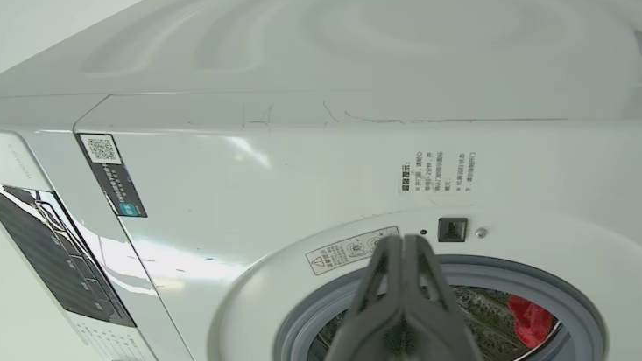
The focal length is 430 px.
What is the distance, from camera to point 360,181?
28.3 cm

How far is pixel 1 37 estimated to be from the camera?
0.874 m

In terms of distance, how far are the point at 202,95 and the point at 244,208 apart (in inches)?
3.21

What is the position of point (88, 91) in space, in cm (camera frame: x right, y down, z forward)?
(-16.1, -6.2, 34.0)

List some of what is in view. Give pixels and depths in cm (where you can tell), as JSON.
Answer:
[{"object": "grey rubber ring", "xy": [575, 351]}, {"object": "clothes", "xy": [532, 320], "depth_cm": 49.6}]

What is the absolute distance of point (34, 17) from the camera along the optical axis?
33.41 inches

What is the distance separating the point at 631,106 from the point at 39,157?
0.384 m

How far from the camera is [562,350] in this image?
447 millimetres

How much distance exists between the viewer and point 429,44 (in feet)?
1.248

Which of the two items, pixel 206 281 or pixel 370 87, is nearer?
pixel 370 87

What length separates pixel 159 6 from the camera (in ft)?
1.788

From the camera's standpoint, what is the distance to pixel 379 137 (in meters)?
0.264

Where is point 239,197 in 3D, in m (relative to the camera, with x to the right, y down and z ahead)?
(-0.054, 0.012, 0.306)

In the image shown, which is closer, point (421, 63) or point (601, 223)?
point (601, 223)

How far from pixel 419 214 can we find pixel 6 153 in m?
0.283

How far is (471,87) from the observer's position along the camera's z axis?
11.42 inches

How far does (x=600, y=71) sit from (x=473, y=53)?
9.9 centimetres

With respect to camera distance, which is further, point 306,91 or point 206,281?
point 206,281
